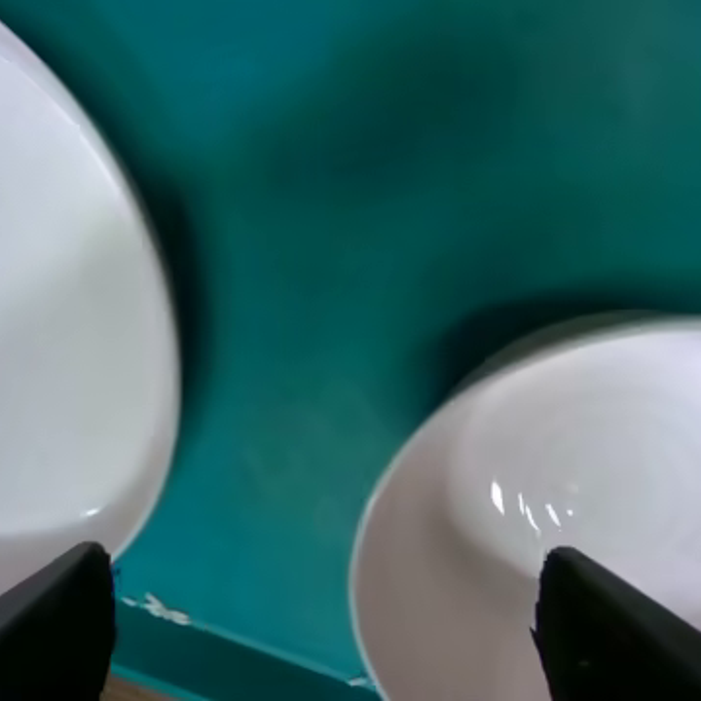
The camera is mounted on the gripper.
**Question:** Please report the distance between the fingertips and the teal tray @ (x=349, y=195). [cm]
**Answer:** Approximately 9.1 centimeters.

